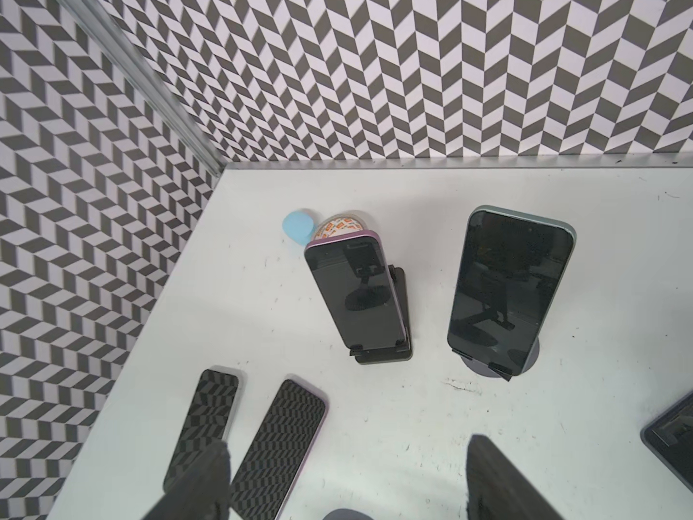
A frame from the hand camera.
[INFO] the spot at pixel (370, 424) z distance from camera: 355 millimeters
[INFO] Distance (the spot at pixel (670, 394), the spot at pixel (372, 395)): 273 millimeters
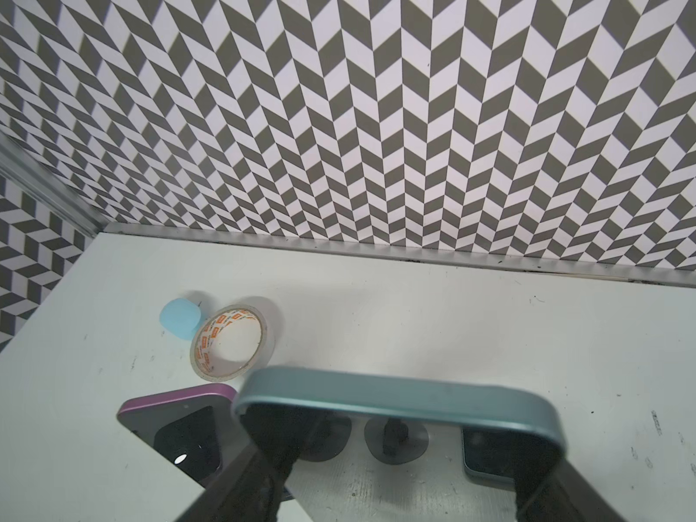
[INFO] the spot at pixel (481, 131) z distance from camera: 274 millimeters
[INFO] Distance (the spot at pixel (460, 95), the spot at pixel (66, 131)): 460 millimeters
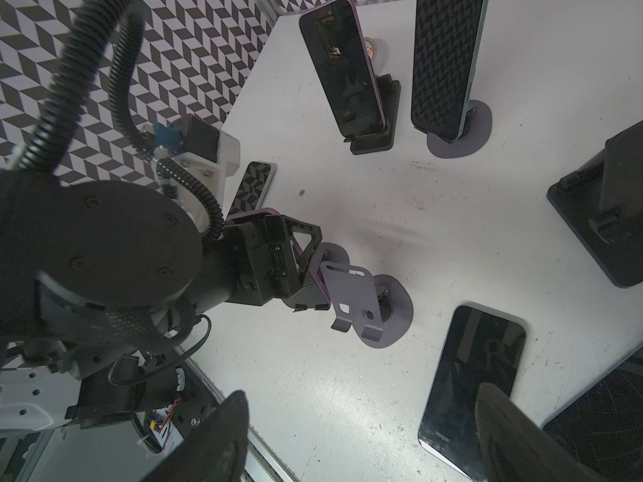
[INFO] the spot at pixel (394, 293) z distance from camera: 326 millimeters
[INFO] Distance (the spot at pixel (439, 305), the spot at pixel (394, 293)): 55 millimeters
